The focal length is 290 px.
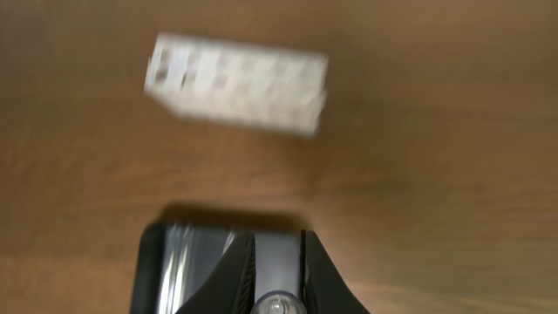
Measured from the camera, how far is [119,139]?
0.380 meters

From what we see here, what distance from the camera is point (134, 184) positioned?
36.5 centimetres

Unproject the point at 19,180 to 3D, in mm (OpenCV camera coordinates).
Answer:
(-350, 27, 380)

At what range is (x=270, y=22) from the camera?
0.393 meters

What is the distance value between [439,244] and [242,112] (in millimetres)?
276

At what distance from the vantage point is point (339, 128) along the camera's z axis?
35.8 cm

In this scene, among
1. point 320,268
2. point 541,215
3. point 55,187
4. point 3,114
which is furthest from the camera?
point 3,114

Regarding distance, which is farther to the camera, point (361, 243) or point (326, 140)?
point (326, 140)

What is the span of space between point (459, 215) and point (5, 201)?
573mm

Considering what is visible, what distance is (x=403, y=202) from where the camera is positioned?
0.334m

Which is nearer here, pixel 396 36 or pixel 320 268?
pixel 320 268

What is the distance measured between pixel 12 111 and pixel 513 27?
2.262 feet

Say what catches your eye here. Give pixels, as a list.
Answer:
- test tube [276, 304]

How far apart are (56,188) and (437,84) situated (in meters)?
0.513

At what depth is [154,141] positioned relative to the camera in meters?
0.374

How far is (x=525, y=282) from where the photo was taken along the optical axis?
30.7cm

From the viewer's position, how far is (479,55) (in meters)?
0.361

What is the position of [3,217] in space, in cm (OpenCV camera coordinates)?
(-36.2, 7.6, 37.1)
